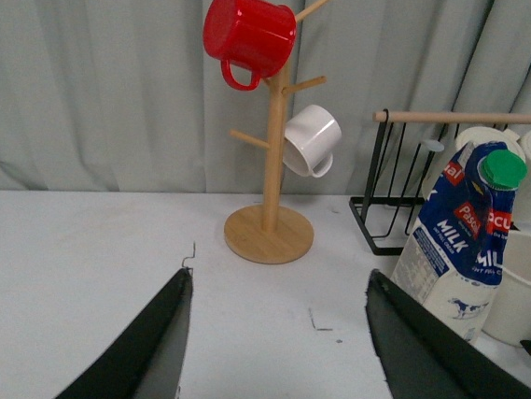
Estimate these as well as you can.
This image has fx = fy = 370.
### Find: distance between gripper tips and the green cap. Give it in mm. Format: JSON
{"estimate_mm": 274}

### How far does the cup located at (x=314, y=132) sit to either side of the jaws, in mm? Format: JSON Count right as positive.
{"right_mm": 85}

### Quick check: fingertips to the cup located at (x=314, y=132), along the approach axis, how far, in mm? Format: JSON
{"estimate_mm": 356}

